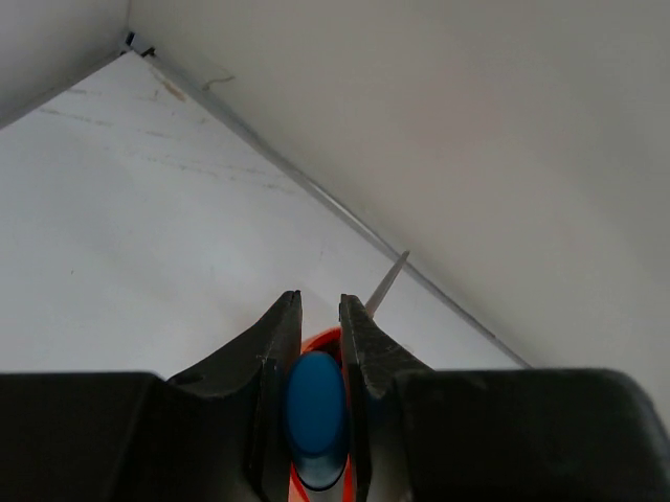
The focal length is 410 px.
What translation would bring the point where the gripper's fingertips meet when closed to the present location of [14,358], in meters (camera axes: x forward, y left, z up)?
(0.127, 0.215, -0.053)

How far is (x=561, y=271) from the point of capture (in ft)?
1.610

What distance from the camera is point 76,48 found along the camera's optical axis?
392mm

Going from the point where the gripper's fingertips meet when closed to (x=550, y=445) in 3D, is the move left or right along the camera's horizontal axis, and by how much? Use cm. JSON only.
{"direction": "right", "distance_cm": 2.2}

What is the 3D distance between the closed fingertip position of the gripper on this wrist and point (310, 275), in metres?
0.302

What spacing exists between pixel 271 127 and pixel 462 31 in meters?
0.234

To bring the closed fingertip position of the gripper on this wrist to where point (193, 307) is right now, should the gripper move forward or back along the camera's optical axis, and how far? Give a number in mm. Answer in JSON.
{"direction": "forward", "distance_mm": 212}

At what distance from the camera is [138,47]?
0.448m

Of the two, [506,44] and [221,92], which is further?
[221,92]

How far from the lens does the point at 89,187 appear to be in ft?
1.150

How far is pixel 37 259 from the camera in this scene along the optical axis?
30.7cm

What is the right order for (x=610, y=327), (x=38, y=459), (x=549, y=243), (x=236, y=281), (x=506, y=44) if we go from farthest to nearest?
(x=610, y=327) > (x=549, y=243) > (x=236, y=281) > (x=506, y=44) > (x=38, y=459)

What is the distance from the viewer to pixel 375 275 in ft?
1.670

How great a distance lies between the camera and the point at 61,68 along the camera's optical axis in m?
0.382

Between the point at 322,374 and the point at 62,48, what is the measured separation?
442 millimetres

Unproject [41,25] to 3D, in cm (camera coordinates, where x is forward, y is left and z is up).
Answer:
(34.2, 25.0, 19.5)

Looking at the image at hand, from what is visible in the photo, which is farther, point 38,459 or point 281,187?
point 281,187

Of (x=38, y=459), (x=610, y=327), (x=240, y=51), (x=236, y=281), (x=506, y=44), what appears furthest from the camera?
(x=610, y=327)

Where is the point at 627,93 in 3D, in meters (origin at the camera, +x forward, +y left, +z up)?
(0.331, -0.237, 0.134)

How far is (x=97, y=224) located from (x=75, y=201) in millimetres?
26

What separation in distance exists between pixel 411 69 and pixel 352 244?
211 mm

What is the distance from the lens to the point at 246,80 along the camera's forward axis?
1.469 ft

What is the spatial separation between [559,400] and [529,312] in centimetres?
58.6

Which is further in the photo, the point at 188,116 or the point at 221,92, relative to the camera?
the point at 221,92

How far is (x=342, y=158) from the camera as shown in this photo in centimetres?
48.0

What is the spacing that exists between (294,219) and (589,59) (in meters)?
0.312

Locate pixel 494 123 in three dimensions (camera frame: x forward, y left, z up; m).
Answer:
(0.388, -0.149, 0.127)
